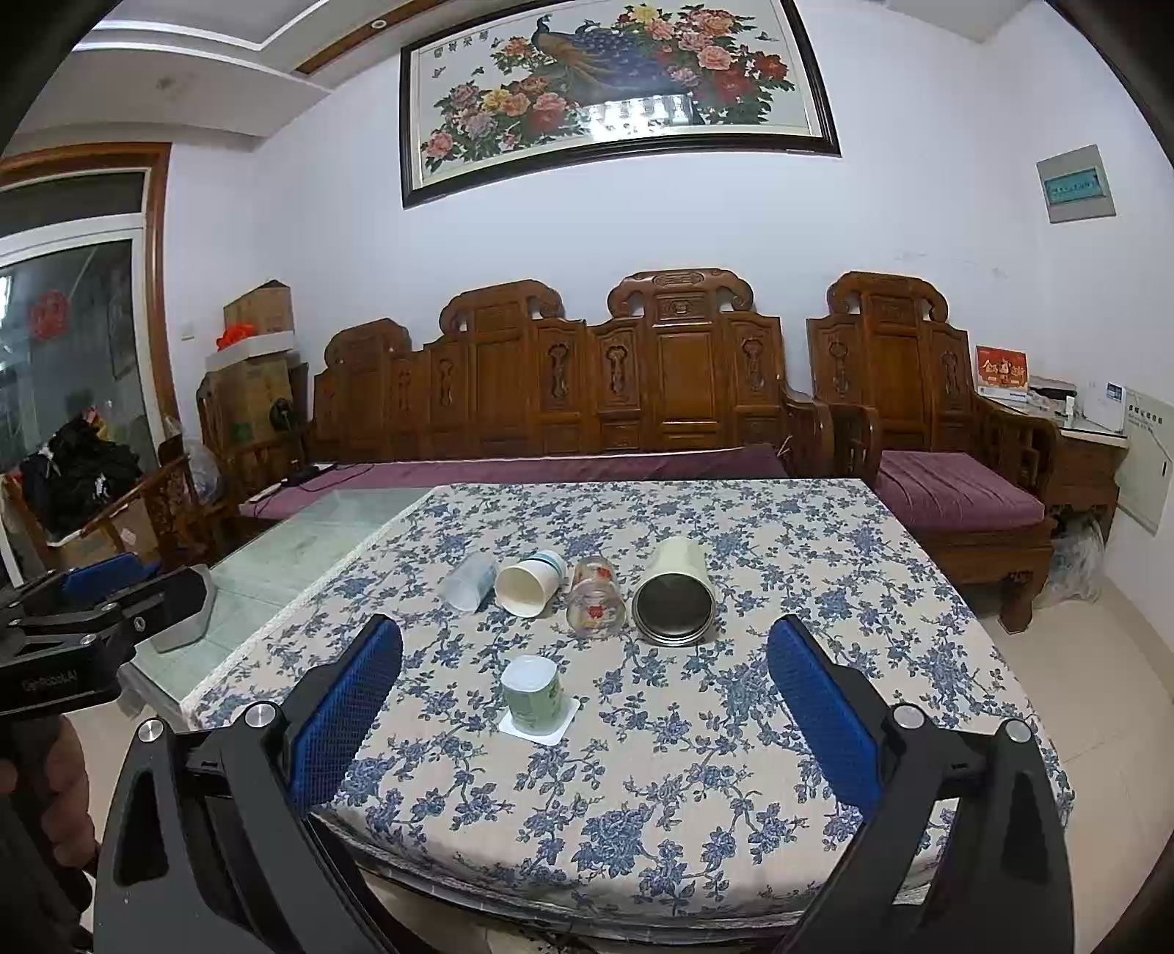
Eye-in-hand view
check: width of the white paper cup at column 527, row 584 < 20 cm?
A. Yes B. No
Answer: A. Yes
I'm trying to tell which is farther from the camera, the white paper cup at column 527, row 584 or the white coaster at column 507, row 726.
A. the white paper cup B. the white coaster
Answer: A. the white paper cup
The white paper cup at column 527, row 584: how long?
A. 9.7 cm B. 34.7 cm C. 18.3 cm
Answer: A. 9.7 cm
